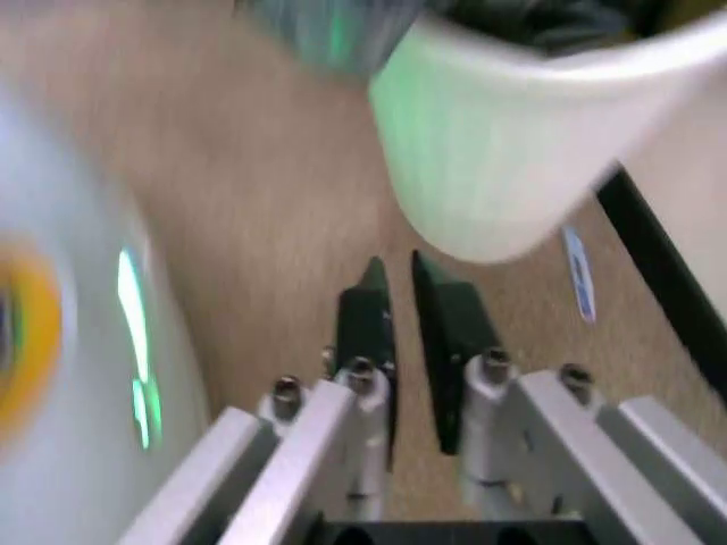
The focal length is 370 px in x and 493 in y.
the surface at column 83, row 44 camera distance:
58.1 centimetres
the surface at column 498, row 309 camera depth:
46.8 centimetres
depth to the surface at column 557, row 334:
46.4 centimetres
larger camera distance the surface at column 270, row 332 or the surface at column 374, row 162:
the surface at column 374, row 162
